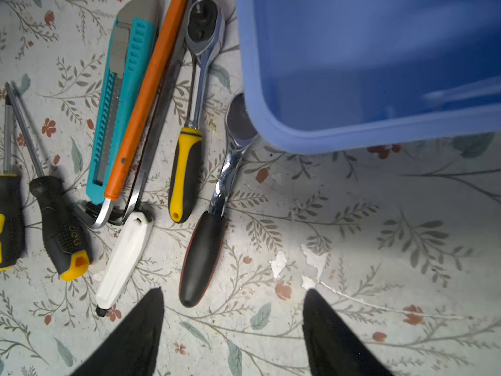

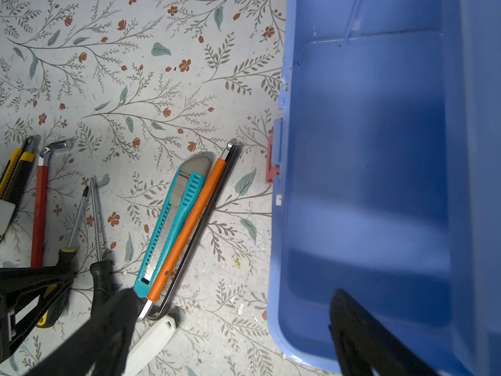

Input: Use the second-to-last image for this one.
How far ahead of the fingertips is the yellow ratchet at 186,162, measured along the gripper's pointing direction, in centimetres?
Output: 8.5 cm
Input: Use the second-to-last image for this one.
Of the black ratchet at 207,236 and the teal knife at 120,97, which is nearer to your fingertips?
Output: The black ratchet
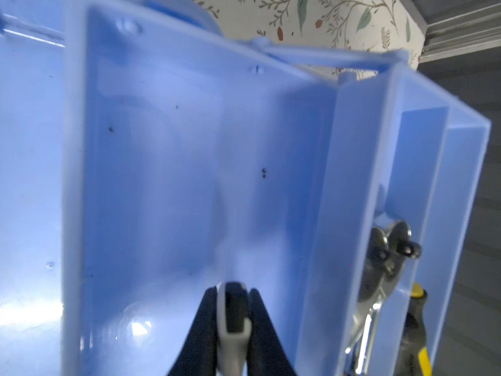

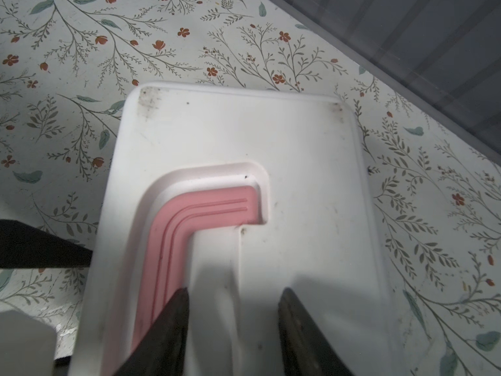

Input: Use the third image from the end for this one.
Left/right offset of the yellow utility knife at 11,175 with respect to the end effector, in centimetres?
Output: Left by 31.5 cm
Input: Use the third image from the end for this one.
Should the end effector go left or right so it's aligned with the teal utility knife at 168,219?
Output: Left
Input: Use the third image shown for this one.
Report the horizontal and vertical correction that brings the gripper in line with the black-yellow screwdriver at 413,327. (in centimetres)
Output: Right by 10.9 cm / down by 4.7 cm
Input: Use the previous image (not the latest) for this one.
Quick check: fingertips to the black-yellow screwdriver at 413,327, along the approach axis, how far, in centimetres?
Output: 1.6 cm
